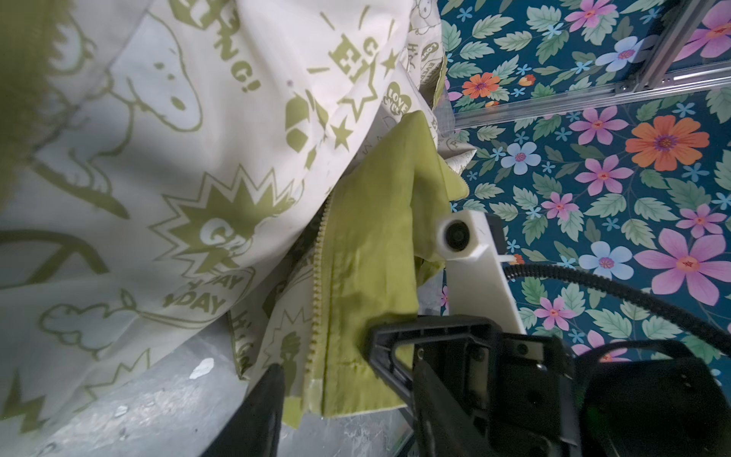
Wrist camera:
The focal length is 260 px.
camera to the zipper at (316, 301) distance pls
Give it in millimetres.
It's 128 mm away.
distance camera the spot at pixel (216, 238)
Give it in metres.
Close to 0.093 m.
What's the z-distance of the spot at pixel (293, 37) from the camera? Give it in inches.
I'd estimate 3.8 in.
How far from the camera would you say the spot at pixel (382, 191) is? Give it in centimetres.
15.6 cm or so.
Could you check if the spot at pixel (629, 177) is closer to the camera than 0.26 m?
No.
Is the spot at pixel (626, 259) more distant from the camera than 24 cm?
Yes.
